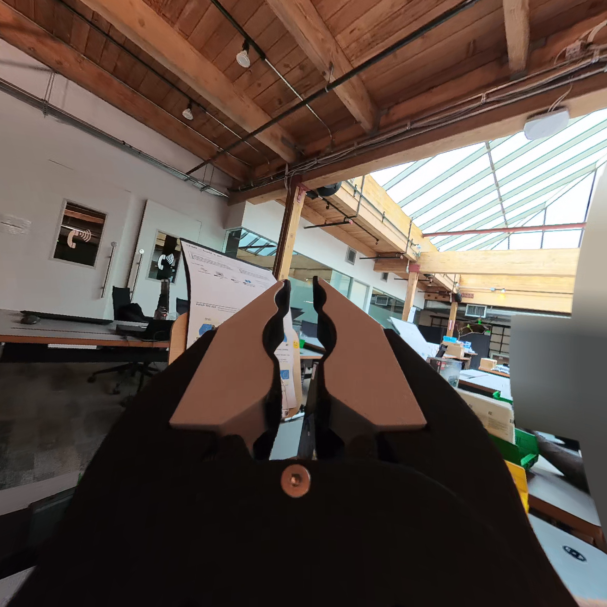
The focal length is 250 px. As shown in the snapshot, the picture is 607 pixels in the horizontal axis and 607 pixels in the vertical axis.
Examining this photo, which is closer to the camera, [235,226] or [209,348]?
[209,348]

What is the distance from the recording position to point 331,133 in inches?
127.69

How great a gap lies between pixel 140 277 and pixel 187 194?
64.09 inches

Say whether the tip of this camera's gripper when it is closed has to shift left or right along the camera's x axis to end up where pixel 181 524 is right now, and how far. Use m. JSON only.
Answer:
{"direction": "left", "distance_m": 0.021}

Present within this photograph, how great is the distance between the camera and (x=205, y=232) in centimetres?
470.6

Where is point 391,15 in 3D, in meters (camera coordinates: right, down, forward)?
(0.672, -2.204, 1.950)

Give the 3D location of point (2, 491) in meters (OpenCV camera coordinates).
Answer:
(-0.487, 0.304, 0.412)

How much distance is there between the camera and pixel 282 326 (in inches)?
4.15

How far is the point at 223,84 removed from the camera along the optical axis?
2.746m

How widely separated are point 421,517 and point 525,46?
2.969 m

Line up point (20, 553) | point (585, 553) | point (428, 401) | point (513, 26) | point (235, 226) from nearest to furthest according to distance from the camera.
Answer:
point (428, 401)
point (20, 553)
point (585, 553)
point (513, 26)
point (235, 226)

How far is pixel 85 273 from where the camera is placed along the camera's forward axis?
11.724ft

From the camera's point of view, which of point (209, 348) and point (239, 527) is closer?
point (239, 527)

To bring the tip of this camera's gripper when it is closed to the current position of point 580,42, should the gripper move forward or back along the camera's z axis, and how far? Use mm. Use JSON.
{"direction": "forward", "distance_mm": 1575}

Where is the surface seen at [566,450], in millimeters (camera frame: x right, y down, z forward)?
(891, 497, 863)

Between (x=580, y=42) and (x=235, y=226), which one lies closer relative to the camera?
(x=580, y=42)

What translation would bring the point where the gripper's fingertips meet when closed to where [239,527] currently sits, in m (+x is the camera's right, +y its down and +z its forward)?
(-0.010, 0.053, -0.109)

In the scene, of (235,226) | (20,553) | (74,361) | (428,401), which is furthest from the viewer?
(235,226)

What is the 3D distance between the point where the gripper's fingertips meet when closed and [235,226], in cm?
496.2

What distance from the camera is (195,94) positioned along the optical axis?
3083 millimetres

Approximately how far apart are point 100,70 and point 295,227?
2.859m

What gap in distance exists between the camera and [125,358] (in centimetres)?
148.6

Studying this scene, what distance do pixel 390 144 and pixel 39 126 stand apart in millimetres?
4201

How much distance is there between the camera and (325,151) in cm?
323.3

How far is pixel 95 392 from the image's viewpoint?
7.689ft

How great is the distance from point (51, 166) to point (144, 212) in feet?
3.533

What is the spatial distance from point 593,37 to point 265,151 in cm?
344.4
